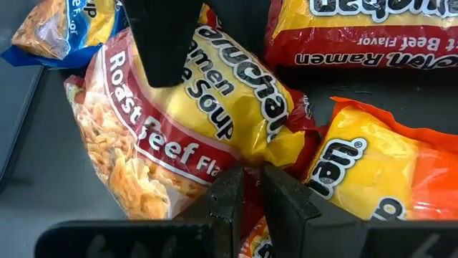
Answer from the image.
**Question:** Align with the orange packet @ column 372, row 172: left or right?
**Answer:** Right.

